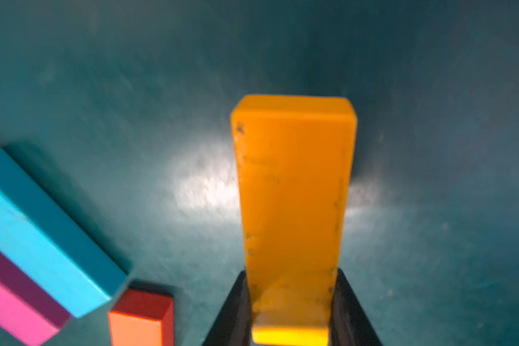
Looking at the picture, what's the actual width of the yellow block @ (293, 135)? Just about 1.2 inches.
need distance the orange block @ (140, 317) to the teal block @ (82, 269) About 1.5 inches apart.
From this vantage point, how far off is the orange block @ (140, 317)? 5.4 inches or so.
